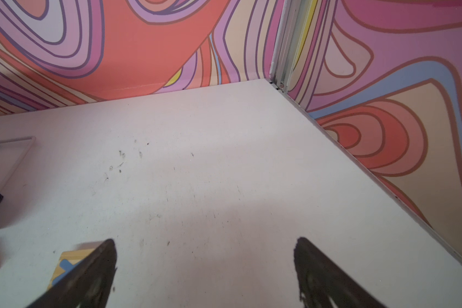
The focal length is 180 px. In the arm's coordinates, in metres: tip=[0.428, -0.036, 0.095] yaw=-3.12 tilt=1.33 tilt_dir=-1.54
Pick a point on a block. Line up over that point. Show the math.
Block: pixel (71, 258)
Going straight down, the gripper lands at: (210, 295)
Error right in the picture ≈ -0.121 m
Error up in the picture ≈ 0.020 m
Picture right, in the arm's axes = (cos(yaw), sin(yaw)) = (cos(-3.12), sin(-3.12)) = (-1.000, -0.022)
Picture up, in the arm's axes = (-sin(yaw), cos(yaw)) = (0.022, -1.000)
Move = error right × picture right + error up × picture up = -0.121 × (-1.000, -0.022) + 0.020 × (0.022, -1.000) = (0.121, -0.017) m
Target = tip + move = (0.428, -0.036) + (0.121, -0.017) = (0.549, -0.053) m
Distance to move = √(0.121² + (-0.017)²) = 0.122 m
Lined up before the move (within 0.02 m)? 0.122 ≥ 0.02, so no
